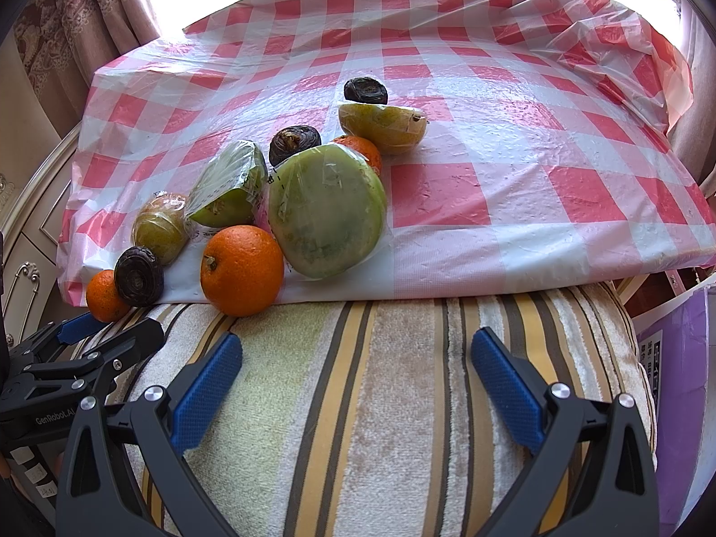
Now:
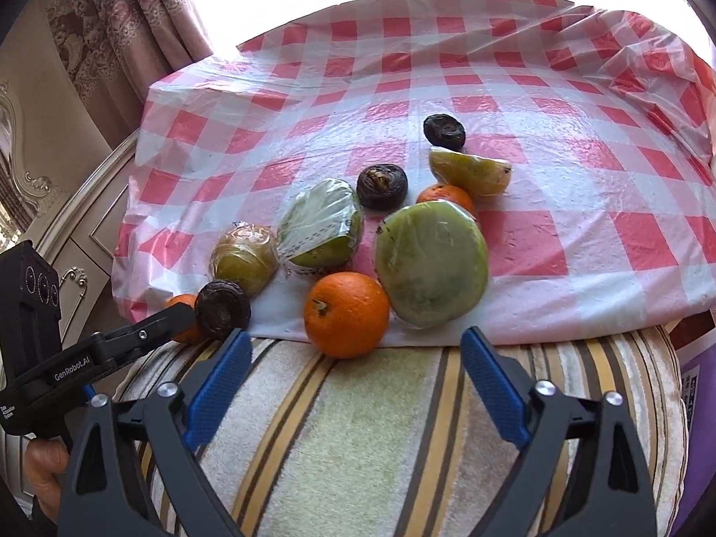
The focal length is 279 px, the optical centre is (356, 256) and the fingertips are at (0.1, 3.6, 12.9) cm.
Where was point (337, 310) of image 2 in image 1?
[225, 263]
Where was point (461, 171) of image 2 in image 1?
[365, 121]
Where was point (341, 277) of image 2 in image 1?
[230, 230]
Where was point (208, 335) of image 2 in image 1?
[128, 304]
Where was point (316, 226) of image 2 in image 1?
[218, 183]
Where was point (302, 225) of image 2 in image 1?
[207, 185]
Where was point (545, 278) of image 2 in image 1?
[463, 228]
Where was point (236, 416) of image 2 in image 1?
[146, 380]
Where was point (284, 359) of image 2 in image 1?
[190, 322]
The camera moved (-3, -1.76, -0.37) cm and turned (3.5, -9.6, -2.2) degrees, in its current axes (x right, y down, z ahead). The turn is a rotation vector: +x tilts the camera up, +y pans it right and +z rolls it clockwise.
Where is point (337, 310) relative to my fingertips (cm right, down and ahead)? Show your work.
Match in image 1: (225, 263)
Lens distortion: too large to triangulate
Depth ≈ 12.6 cm
Right of the camera = (x − centre x) × depth ÷ focal length = (337 − 356) × 12.6 ÷ 279 = -0.9 cm
Down from the camera = (y − centre y) × depth ÷ focal length = (310 − 256) × 12.6 ÷ 279 = 2.4 cm
From the fingertips = (right, down, depth) − fingertips = (-0.9, 2.4, 12.6) − (0.1, 3.6, 12.9) = (-1.0, -1.2, -0.3) cm
Between the fingers? maybe
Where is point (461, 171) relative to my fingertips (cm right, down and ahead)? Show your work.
Match in image 1: (365, 121)
Lens distortion: too large to triangulate
Depth ≈ 15.6 cm
Right of the camera ≈ 6.4 cm
Down from the camera ≈ -5.2 cm
From the fingertips = (right, down, depth) − fingertips = (6.4, -5.2, 15.6) − (0.1, 3.6, 12.9) = (6.3, -8.8, 2.7) cm
Between the fingers? no
